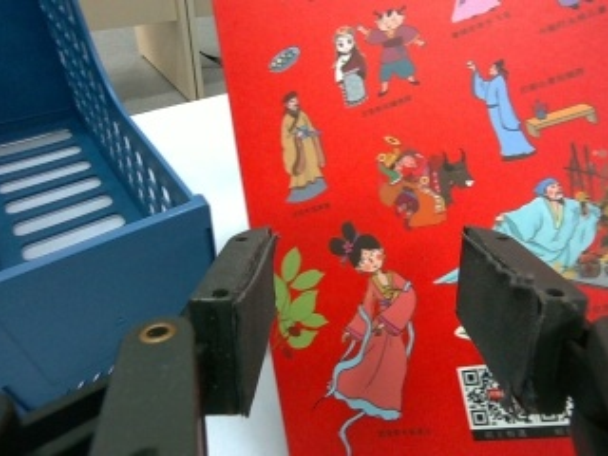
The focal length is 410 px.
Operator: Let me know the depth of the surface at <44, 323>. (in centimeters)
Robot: That's 14.8cm.
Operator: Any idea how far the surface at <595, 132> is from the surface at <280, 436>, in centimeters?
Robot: That's roughly 17.5cm.
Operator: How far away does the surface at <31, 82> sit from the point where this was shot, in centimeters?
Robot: 32.5cm or so.
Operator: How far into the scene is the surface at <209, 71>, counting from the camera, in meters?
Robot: About 1.963m.
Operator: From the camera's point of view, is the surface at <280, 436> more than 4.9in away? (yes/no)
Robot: Yes.
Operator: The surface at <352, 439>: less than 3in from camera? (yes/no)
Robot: No.
